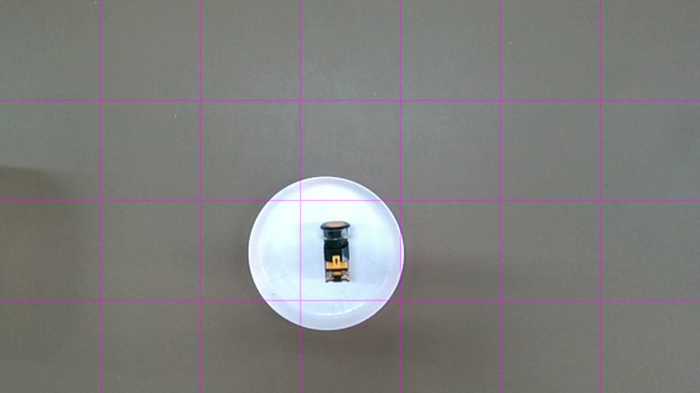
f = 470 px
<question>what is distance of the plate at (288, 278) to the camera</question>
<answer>584 mm</answer>
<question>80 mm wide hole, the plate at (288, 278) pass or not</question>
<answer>nope</answer>
